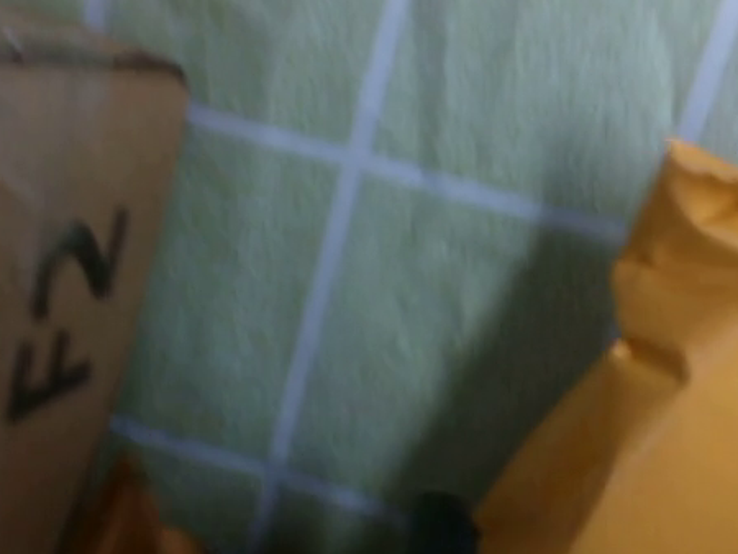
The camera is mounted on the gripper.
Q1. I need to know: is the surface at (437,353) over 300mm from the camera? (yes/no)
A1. No

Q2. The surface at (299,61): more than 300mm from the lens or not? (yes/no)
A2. No

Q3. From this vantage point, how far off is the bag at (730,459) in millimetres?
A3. 119mm

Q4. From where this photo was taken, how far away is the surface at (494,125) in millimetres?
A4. 135mm

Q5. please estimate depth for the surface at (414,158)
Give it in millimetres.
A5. 138mm

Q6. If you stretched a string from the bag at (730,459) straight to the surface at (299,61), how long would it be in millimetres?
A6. 77mm

